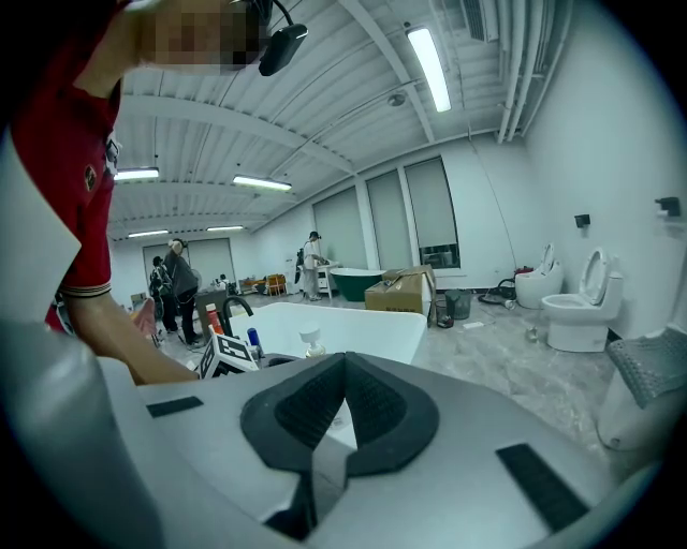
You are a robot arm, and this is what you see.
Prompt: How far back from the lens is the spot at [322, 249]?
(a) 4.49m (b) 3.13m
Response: (a)

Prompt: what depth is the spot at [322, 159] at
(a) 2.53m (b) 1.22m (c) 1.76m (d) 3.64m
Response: (a)

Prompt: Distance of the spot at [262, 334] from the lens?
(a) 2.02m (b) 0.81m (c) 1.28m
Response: (c)

